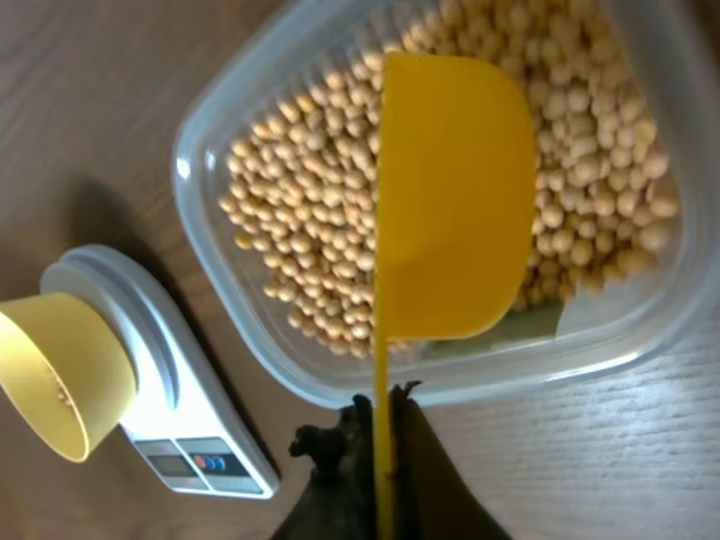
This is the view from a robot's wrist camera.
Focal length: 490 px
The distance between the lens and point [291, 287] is 19.2 centimetres.
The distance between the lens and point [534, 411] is 21.9 centimetres.
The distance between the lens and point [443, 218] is 8.8 centimetres.
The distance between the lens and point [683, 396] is 18.1 centimetres.
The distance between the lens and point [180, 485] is 42.1 centimetres.
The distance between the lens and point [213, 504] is 43.9 centimetres.
